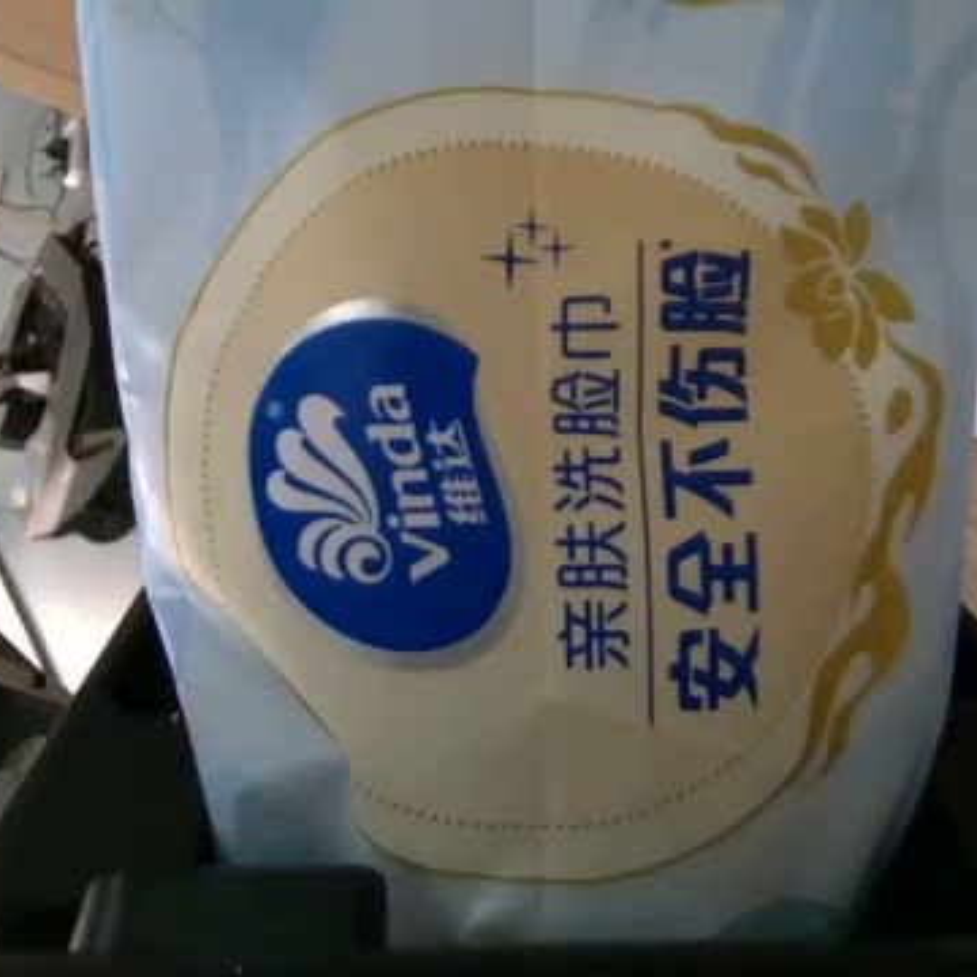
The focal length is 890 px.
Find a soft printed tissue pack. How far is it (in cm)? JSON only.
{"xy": [549, 253], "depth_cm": 5.7}
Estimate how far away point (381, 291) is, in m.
0.06
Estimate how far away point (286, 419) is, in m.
0.06
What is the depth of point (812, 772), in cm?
6.4
